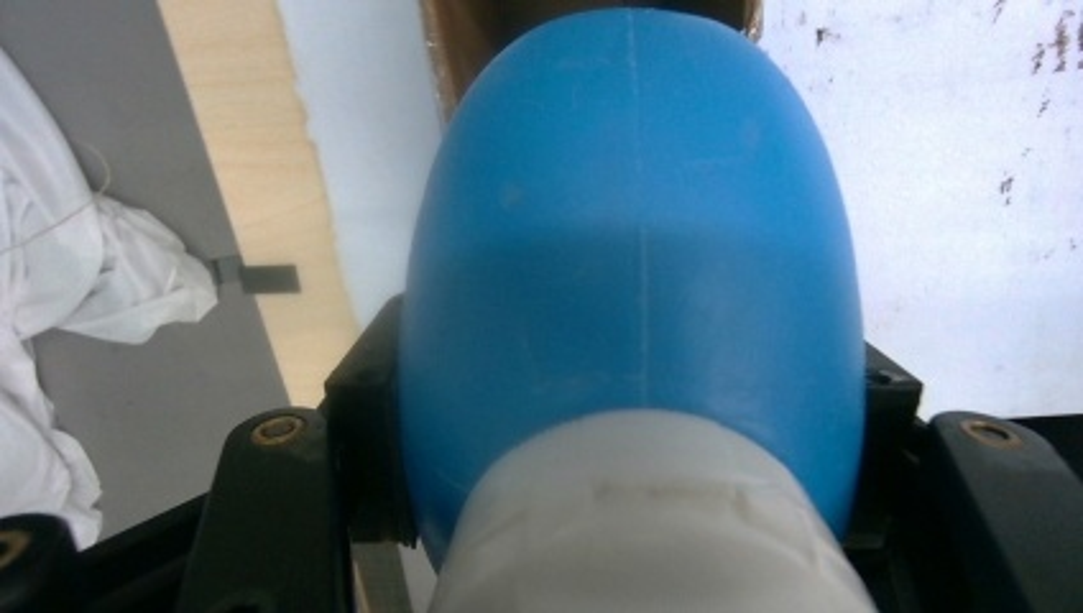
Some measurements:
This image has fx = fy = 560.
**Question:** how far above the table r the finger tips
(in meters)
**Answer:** about 0.252 m

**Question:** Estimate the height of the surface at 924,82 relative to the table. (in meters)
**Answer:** about 0.000 m

